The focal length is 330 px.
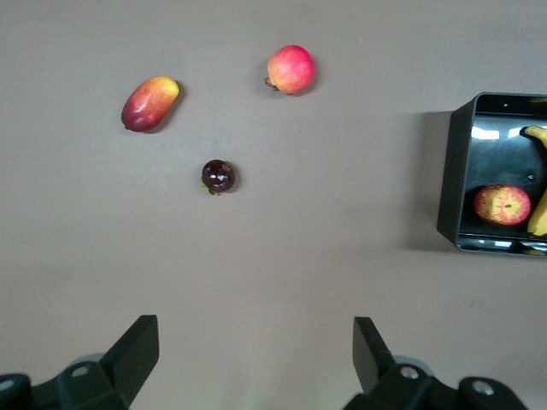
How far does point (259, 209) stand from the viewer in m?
0.639

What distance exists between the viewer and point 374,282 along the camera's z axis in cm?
63.7

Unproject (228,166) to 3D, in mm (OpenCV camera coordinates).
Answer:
(-86, -77, 600)

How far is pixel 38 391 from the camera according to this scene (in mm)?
101

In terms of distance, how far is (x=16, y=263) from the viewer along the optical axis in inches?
27.59

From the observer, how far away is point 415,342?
0.643 meters

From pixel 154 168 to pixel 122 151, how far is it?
0.237 feet

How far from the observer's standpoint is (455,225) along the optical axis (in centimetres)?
52.0

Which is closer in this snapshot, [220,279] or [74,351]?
[220,279]

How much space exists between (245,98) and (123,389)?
0.566 meters

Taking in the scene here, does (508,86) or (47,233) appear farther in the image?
(47,233)

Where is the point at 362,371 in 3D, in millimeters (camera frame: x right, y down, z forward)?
(35, 66, 134)

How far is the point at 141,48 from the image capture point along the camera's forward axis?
0.622 metres

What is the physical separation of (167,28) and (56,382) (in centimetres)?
65.8

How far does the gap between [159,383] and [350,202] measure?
55.7 cm

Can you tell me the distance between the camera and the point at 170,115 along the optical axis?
0.632 metres
